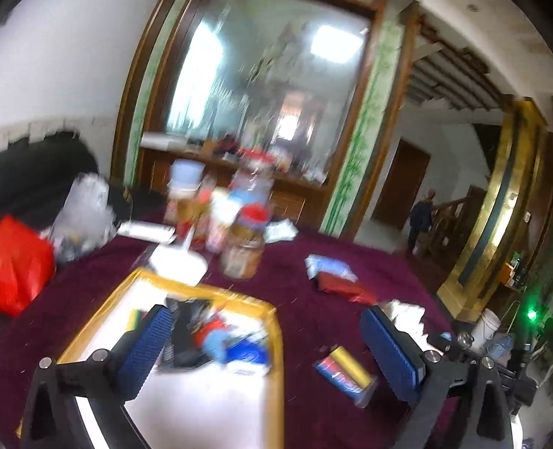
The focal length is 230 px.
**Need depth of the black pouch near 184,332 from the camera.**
24.4 cm

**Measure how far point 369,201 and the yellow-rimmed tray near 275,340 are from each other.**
128.4 cm

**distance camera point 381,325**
8.7 cm

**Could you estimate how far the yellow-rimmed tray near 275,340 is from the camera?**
27.2 cm

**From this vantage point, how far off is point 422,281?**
229.6 cm

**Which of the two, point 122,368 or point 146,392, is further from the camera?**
Point 146,392

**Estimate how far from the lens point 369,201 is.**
137.2 cm

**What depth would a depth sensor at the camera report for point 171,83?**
124.4 cm

